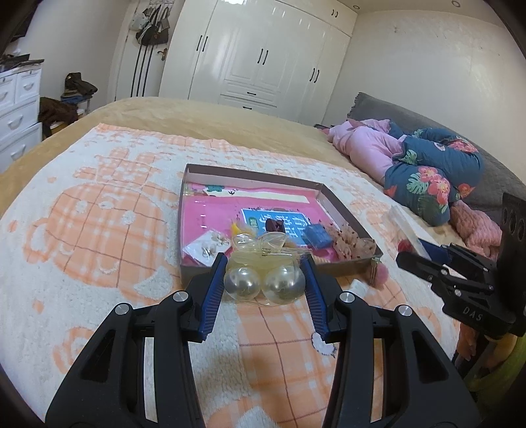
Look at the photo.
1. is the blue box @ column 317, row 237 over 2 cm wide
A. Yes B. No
A
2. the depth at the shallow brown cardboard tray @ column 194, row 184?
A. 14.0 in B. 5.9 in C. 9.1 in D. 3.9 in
A
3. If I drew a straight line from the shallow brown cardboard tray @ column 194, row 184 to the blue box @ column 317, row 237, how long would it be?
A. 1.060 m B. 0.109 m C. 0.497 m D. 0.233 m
D
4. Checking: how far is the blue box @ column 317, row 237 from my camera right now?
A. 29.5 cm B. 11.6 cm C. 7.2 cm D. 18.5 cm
A
